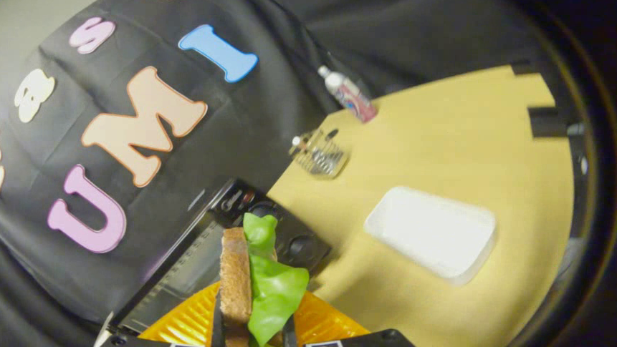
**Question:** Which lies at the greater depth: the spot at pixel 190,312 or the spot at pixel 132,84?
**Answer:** the spot at pixel 132,84

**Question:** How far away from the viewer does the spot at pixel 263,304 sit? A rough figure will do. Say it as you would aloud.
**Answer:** nine centimetres

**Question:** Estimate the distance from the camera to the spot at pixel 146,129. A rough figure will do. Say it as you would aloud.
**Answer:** sixty centimetres

